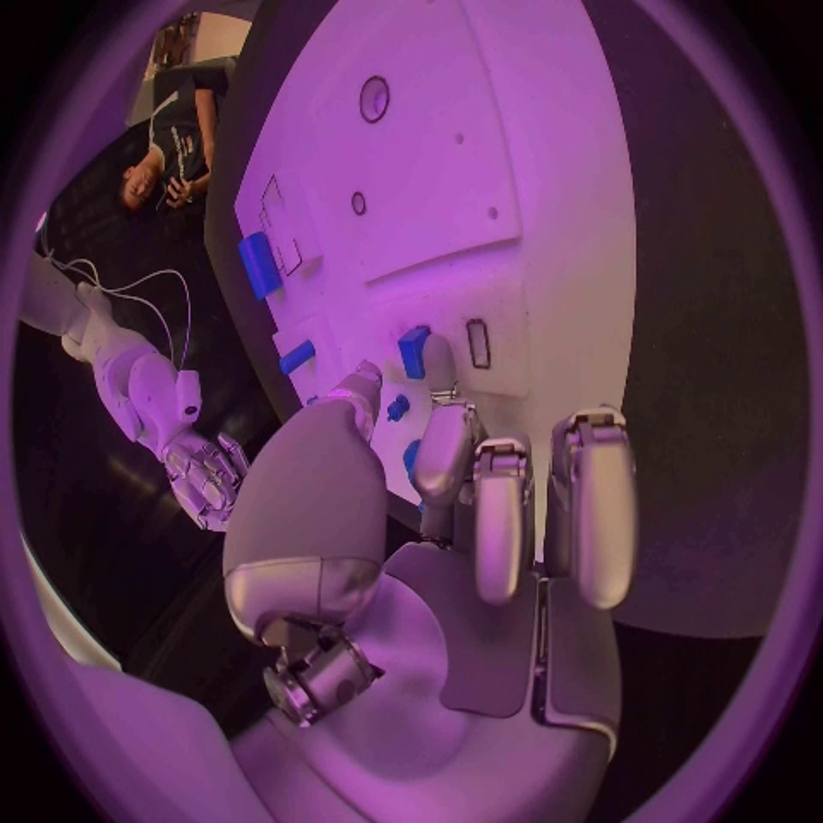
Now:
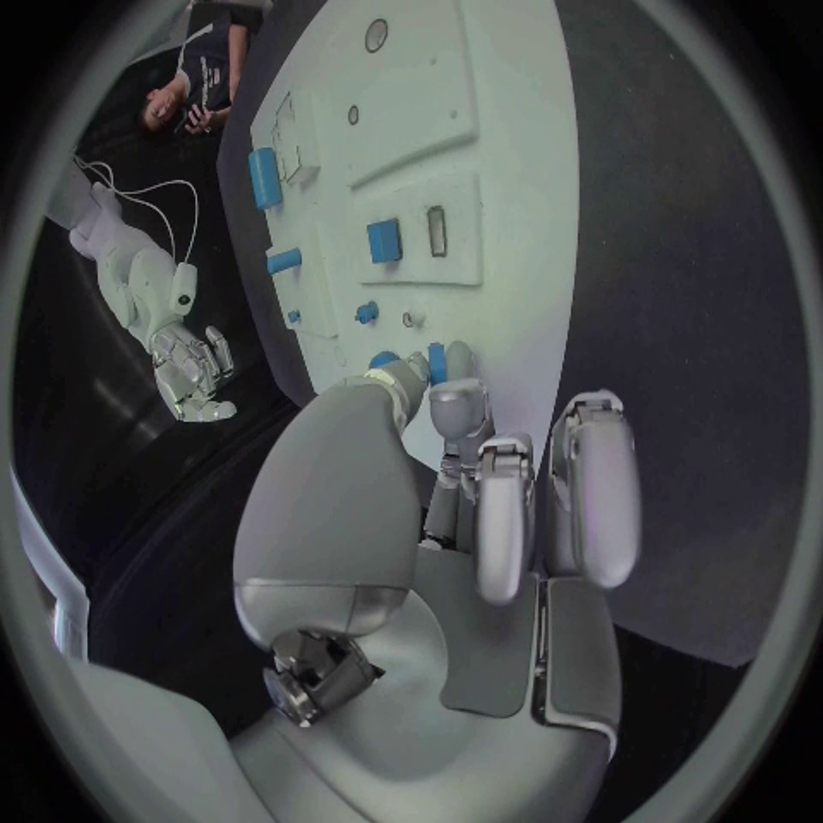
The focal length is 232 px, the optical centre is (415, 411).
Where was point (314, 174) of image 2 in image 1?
[317, 263]
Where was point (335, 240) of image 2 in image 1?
[352, 335]
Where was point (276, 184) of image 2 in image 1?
[274, 272]
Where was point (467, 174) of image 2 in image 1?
[511, 282]
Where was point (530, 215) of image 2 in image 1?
[581, 326]
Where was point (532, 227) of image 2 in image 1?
[583, 338]
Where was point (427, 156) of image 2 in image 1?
[459, 255]
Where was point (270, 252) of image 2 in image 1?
[279, 342]
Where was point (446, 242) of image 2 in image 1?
[490, 355]
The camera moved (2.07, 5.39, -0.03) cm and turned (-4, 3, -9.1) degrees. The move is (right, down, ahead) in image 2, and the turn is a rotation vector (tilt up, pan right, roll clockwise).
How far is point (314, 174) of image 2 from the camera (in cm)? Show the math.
In image 1: (317, 263)
Lens distortion: too large to triangulate
Estimated depth ≈ 16.6 cm
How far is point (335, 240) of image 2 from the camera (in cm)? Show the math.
In image 1: (352, 335)
Lens distortion: too large to triangulate
Estimated depth ≈ 19.2 cm
